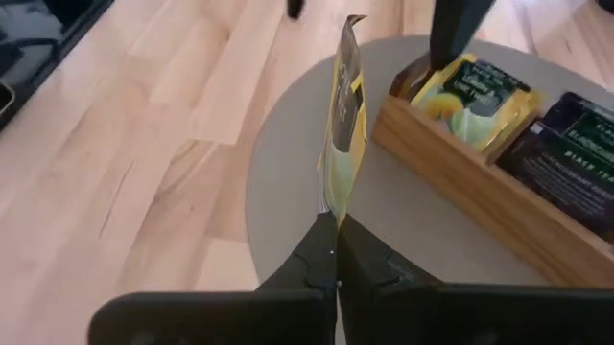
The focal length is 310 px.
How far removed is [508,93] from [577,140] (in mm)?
55

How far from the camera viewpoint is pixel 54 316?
187 millimetres

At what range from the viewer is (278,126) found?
268 mm

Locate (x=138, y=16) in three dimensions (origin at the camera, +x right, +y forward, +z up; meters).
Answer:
(-0.185, 0.345, 0.176)

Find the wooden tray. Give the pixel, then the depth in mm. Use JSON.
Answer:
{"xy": [481, 207], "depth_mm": 214}

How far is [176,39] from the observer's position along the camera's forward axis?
0.326 metres

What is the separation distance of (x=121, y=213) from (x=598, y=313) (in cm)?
25.0

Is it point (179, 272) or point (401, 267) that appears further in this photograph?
point (179, 272)

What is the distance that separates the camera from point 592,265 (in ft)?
0.580

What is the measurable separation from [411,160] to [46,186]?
0.278 m

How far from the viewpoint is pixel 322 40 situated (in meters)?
0.333

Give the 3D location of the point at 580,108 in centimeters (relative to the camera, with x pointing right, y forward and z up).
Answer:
(17.5, 19.5, 4.2)

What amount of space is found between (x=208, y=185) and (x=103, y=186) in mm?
79

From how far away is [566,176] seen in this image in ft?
0.557

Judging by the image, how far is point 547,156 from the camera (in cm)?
17.1

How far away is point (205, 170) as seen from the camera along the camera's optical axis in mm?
244

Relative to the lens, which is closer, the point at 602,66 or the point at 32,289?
the point at 32,289

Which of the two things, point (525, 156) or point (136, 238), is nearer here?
point (525, 156)
